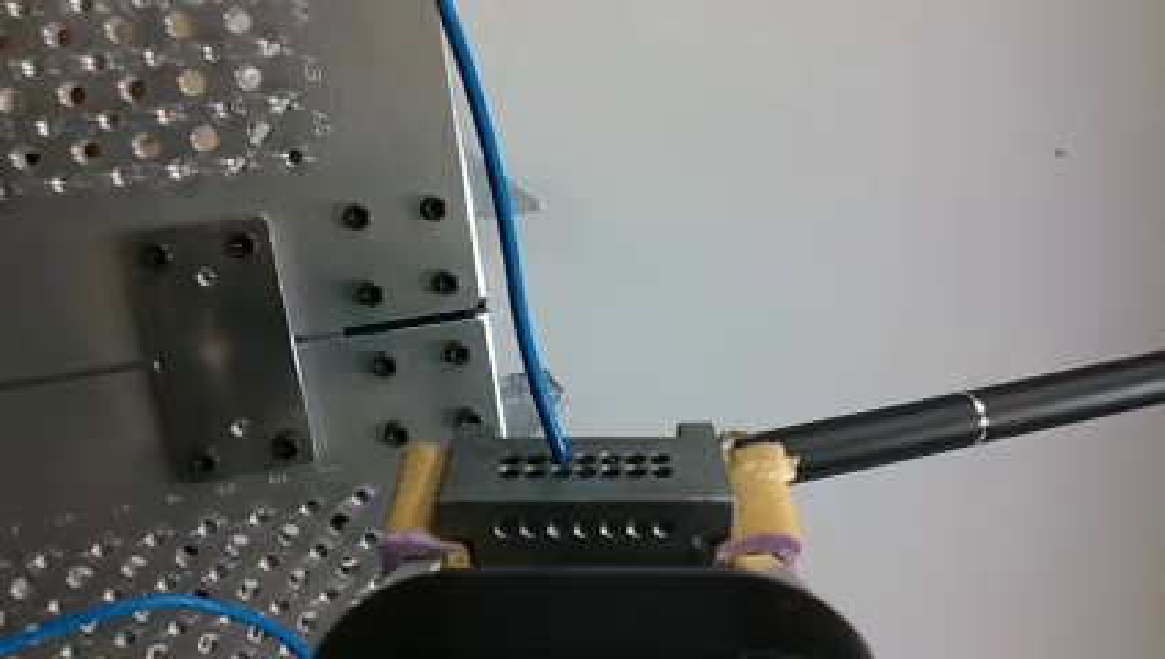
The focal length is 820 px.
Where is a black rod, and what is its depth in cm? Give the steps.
Location: (963, 413)
Opposite edges: (956, 395), (966, 446)
Apparent span = √((966 − 956)² + (446 − 395)²) = 52 px
Physical span ≈ 2.8 cm
Distance from the camera = focal length × physical span / apparent span = 820 × 2.8 / 52 = 44.2 cm
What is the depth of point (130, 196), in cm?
30.5
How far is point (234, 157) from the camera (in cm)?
31.1
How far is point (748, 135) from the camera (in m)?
0.39
